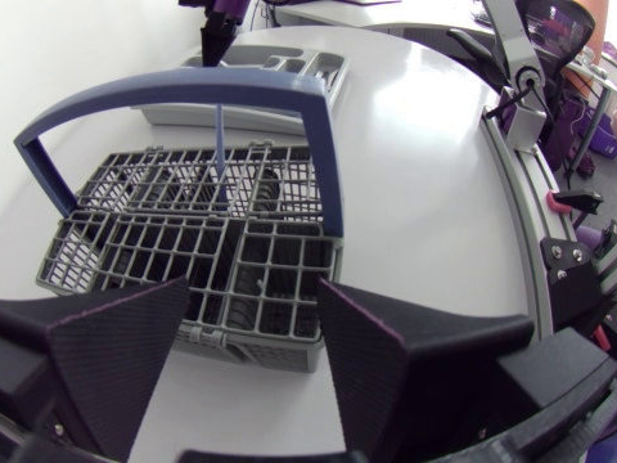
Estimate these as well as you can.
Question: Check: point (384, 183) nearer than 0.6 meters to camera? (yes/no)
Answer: yes

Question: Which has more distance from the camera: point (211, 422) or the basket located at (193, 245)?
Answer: point (211, 422)

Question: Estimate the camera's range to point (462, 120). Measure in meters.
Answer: 0.437

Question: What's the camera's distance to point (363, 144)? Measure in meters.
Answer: 0.399

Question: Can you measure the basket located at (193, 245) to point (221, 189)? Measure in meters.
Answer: 0.045

